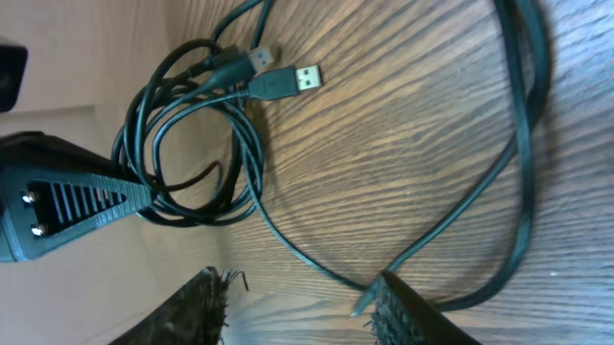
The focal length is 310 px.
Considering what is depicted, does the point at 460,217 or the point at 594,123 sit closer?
the point at 594,123

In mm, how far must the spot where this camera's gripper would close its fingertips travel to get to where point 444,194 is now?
81

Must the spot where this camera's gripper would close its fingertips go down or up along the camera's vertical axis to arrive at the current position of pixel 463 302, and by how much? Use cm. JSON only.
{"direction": "down", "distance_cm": 2.7}

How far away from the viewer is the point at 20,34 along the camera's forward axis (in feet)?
1.820

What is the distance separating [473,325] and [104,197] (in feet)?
0.716

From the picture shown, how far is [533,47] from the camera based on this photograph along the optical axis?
0.326ft

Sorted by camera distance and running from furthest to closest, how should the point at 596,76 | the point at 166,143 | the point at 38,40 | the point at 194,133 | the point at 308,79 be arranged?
the point at 38,40
the point at 166,143
the point at 194,133
the point at 308,79
the point at 596,76

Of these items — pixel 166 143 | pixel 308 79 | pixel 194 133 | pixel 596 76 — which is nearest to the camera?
pixel 596 76

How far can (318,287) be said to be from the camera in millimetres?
242

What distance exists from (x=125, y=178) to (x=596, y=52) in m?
0.227

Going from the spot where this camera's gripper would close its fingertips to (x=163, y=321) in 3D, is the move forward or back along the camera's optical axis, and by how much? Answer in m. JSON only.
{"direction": "back", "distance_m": 0.034}

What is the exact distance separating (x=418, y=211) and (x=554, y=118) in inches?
2.68

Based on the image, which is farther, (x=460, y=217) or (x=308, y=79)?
(x=308, y=79)

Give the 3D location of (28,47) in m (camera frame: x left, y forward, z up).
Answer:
(0.526, 0.589, 0.236)

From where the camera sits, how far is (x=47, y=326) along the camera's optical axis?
757mm

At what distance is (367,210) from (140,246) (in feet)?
3.058

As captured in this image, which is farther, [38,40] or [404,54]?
[38,40]

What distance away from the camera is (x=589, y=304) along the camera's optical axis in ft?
0.357

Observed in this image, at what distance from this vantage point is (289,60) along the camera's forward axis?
0.192 m

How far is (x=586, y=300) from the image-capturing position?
109 millimetres

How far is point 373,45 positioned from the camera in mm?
144

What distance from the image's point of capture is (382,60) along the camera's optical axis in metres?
0.143

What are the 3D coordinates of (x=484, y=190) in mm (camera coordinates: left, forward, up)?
(-73, 125, -8)

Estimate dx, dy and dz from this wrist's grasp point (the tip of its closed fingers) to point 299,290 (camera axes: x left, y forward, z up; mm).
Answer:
(4, 172, -68)

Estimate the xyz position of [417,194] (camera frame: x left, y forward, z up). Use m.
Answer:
(-0.055, 0.150, -0.011)

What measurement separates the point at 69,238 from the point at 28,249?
2.0 centimetres

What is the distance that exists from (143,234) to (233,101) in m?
0.834
